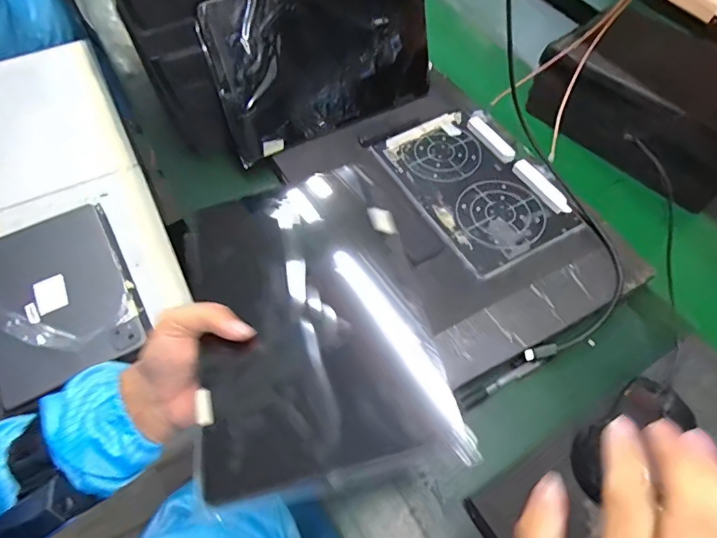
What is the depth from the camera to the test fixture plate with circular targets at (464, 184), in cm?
52.7
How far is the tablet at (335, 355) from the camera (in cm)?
34.9
